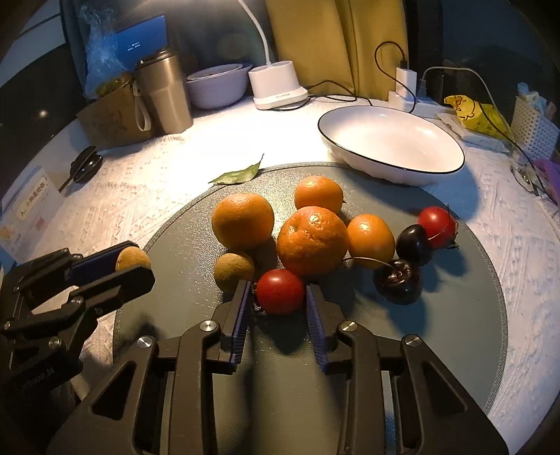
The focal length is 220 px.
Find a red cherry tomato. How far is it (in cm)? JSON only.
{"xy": [280, 291], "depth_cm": 11.0}
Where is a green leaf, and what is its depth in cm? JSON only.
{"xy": [238, 174], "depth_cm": 22.3}
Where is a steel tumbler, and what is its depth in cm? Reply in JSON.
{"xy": [164, 94], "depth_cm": 27.3}
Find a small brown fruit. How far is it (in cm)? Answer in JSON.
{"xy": [130, 257], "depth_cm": 10.4}
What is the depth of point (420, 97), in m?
0.295
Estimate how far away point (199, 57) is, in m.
0.386
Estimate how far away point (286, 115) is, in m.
0.324
